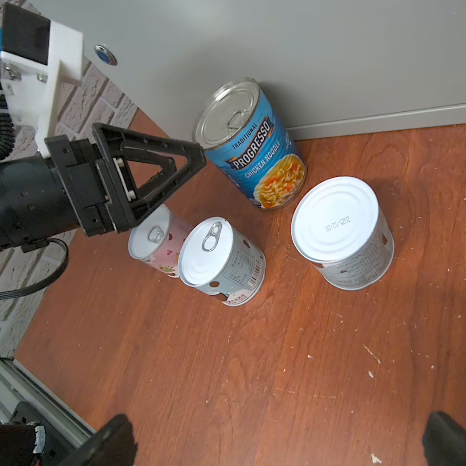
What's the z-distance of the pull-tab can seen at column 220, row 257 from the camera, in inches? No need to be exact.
12 inches
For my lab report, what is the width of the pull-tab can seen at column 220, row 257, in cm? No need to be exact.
7 centimeters
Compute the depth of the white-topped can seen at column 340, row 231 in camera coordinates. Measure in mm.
240 millimeters
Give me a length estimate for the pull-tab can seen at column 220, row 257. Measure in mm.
97 millimeters
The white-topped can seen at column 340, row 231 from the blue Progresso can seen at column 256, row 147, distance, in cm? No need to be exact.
12 centimeters
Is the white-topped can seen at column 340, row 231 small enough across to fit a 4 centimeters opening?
No
